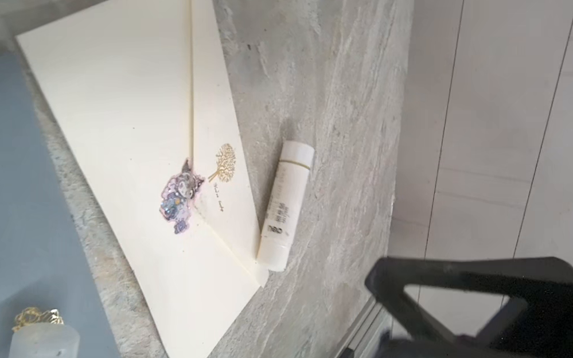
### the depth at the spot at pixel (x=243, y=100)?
around 0.26 meters

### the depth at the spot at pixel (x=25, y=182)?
around 0.15 meters

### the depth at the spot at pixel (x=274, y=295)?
around 0.34 meters

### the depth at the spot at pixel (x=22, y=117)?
around 0.14 meters

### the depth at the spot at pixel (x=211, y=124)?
around 0.23 meters

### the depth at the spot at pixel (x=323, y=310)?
around 0.45 meters

